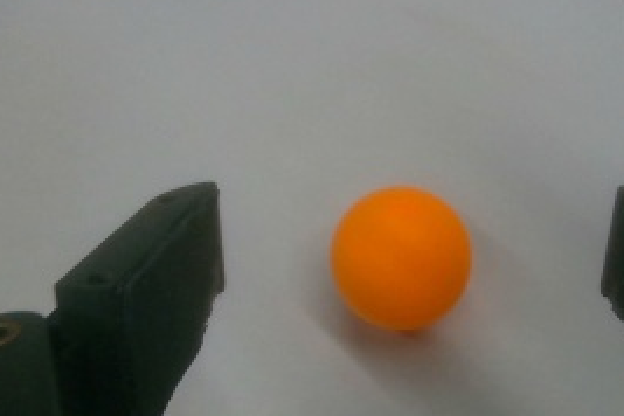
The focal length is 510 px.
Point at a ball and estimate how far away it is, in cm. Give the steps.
Location: (403, 258)
Edge pixels: (400, 188), (400, 333)
Span in pixels = 333 - 188 = 145 px
Physical span ≈ 4.0 cm
Distance from the camera = focal length * physical span / span in pixels = 510 * 4.0 / 145 = 14.1 cm
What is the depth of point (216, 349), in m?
0.156
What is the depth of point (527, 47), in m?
0.230
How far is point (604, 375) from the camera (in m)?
0.152
